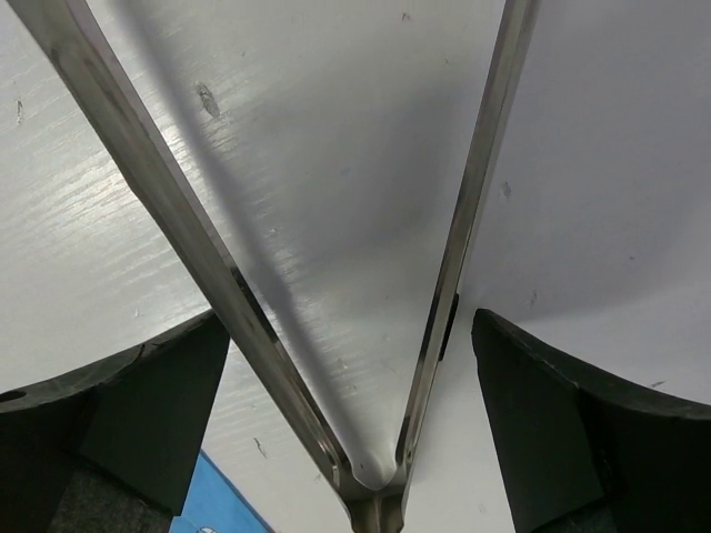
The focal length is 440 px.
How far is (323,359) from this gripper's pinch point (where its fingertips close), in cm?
2.1

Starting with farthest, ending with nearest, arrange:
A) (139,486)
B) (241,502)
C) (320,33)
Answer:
(241,502), (320,33), (139,486)

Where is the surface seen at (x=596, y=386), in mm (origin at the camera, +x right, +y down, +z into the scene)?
(43, 23, 80)

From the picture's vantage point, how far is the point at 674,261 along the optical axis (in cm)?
14.0

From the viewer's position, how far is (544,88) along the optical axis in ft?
0.389

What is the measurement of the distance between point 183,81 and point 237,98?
0.049ft

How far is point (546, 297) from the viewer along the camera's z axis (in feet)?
0.480

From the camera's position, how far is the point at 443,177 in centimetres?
12.9

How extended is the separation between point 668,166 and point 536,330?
6.5cm

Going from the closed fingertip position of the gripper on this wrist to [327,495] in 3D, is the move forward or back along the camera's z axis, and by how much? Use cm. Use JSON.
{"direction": "forward", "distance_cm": 4.1}

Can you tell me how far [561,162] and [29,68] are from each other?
15.1 centimetres

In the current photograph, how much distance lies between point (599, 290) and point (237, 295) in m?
0.121

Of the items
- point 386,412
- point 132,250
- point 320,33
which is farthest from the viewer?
point 386,412

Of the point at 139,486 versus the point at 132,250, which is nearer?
the point at 139,486

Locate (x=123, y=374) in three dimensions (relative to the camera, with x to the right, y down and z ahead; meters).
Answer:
(-0.050, 0.023, 0.089)

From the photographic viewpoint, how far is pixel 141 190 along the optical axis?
0.434ft

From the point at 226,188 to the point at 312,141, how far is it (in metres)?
0.030

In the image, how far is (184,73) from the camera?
11.8 centimetres

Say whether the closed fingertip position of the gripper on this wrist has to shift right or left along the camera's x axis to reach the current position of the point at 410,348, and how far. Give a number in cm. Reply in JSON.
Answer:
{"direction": "right", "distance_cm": 2.2}

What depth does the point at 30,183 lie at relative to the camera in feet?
0.431

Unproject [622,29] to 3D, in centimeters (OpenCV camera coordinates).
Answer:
(6.7, -6.1, 11.2)

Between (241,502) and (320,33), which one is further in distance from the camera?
(241,502)

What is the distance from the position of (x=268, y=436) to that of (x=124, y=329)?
0.226 feet

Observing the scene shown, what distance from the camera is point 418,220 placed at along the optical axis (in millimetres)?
135

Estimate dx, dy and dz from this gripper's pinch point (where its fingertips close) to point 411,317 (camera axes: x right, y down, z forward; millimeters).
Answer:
(21, 0, 1)

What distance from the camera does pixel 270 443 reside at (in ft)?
0.580

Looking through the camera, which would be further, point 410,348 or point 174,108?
point 410,348
